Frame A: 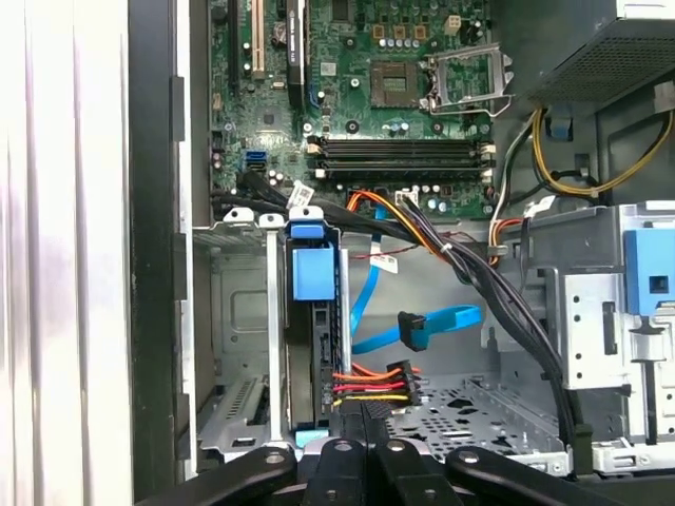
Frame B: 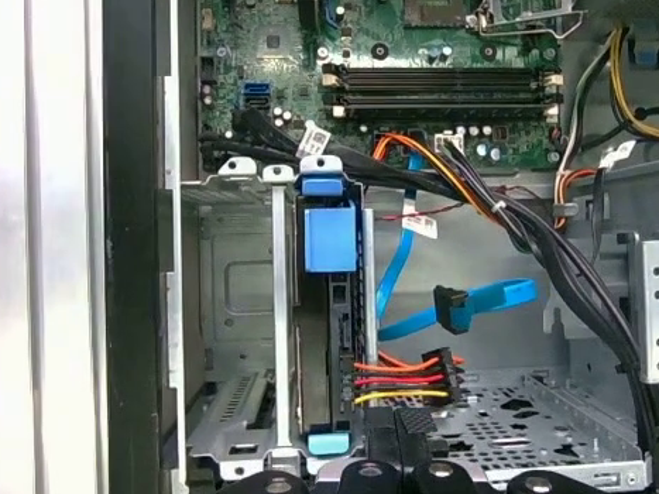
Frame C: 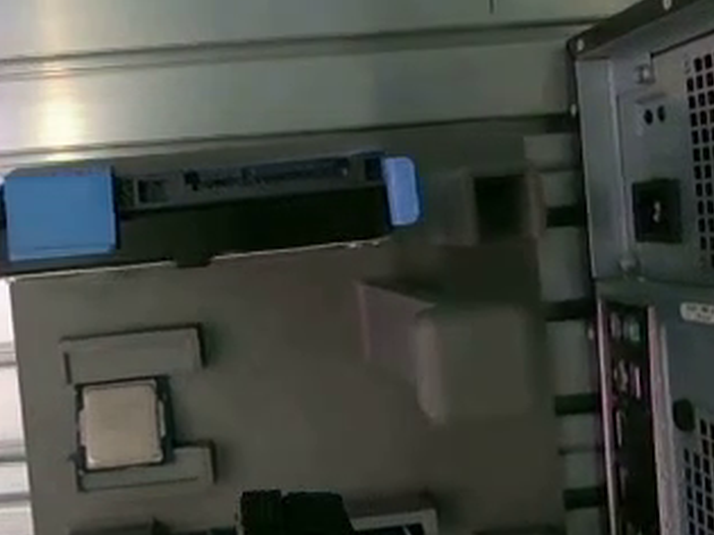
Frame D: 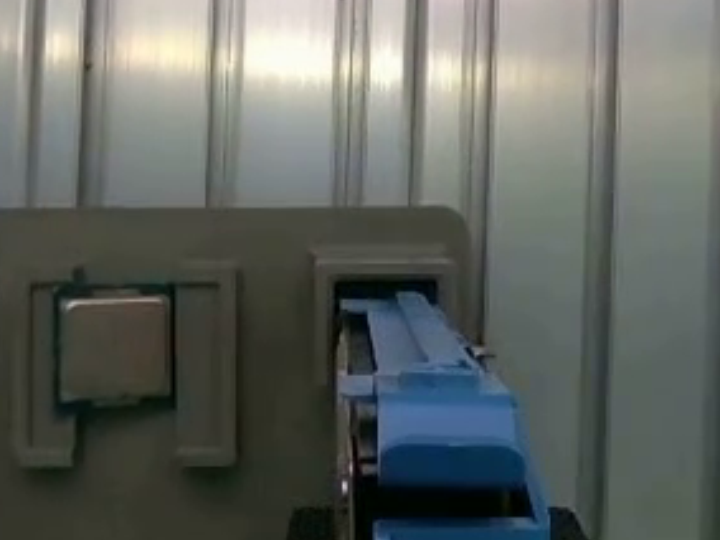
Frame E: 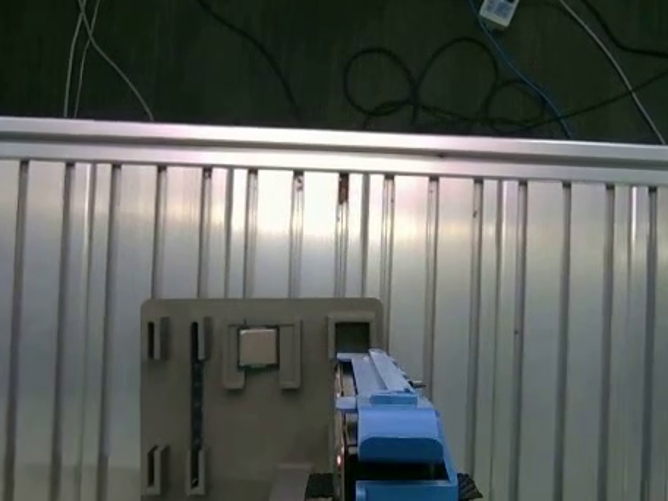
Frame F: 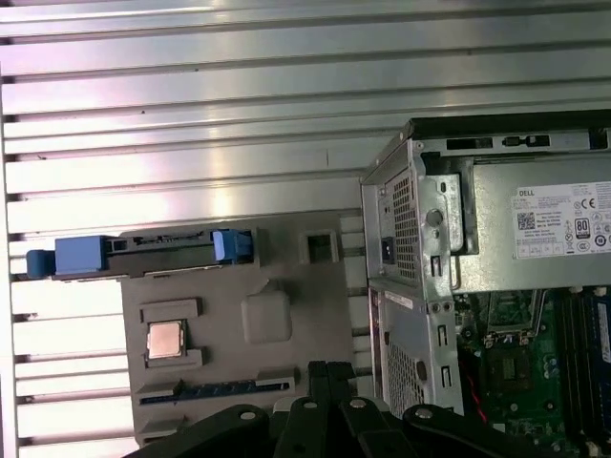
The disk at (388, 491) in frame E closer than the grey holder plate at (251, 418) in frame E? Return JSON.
{"answer": true}
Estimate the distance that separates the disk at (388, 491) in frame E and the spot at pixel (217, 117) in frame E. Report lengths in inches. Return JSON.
{"answer_in": 52.4}
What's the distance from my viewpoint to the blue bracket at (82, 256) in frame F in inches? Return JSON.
{"answer_in": 8.5}
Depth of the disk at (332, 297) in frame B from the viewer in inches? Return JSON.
{"answer_in": 9.3}
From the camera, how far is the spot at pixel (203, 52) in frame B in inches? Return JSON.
{"answer_in": 14.4}
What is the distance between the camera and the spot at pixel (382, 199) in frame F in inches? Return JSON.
{"answer_in": 13.8}
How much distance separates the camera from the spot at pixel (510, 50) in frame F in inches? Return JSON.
{"answer_in": 15.5}
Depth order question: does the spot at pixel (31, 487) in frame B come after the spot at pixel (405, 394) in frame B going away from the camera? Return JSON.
{"answer": true}
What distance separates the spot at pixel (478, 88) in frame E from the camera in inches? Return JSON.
{"answer_in": 54.3}
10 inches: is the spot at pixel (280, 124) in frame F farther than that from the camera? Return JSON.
{"answer": true}
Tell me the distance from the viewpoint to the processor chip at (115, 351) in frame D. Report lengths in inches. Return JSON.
{"answer_in": 11.8}
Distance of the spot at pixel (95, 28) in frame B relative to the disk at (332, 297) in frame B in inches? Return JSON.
{"answer_in": 11.0}
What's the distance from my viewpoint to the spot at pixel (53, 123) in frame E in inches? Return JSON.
{"answer_in": 20.3}
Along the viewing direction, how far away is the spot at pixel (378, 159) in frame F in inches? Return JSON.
{"answer_in": 11.5}
